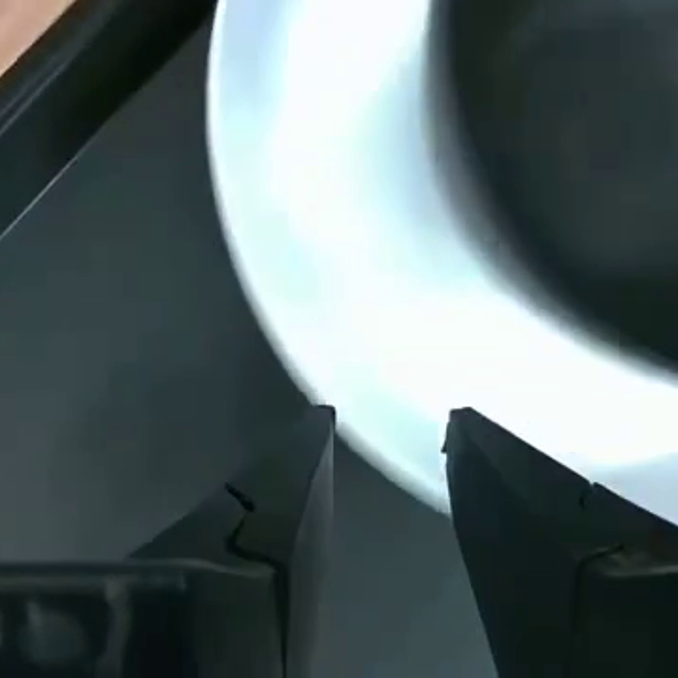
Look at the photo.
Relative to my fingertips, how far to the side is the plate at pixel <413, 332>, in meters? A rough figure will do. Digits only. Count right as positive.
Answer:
0.01
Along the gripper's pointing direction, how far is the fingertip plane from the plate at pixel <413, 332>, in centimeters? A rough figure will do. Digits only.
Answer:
10
